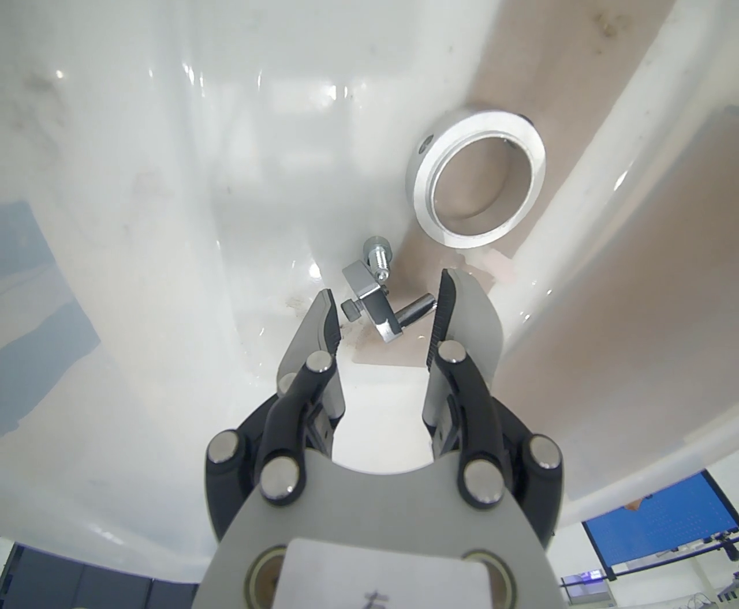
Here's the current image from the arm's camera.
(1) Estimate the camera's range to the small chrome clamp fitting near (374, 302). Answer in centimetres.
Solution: Depth: 12.2cm.
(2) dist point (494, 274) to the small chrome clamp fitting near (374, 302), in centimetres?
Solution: Around 7.2cm.
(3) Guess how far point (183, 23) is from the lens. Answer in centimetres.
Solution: 6.9cm, roughly.
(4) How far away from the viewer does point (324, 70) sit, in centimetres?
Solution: 8.3cm.
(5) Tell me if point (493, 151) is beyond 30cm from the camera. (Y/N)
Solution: N
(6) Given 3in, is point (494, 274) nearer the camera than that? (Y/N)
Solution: N
